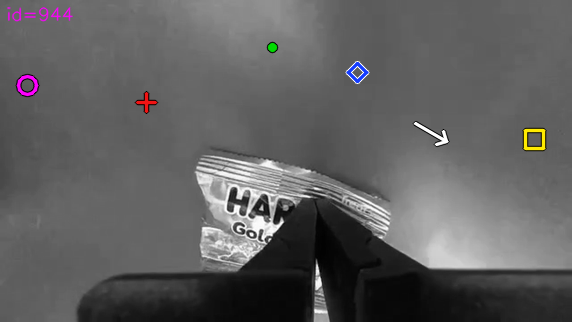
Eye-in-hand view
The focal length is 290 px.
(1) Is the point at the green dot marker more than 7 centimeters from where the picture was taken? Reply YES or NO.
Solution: YES
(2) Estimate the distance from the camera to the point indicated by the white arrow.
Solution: Roughly 9.5 centimeters.
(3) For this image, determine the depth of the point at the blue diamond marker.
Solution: It's 9.0 centimeters away.
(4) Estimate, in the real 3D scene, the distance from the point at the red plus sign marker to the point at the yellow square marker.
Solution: Best guess: 13.2 centimeters.
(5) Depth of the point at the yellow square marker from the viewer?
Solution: Around 9.0 centimeters.
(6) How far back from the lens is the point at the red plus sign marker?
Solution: 10.9 centimeters or so.
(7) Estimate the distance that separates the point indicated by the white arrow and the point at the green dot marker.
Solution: It comes to 6.4 centimeters.
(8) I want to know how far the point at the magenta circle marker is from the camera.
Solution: Approximately 11.5 centimeters.
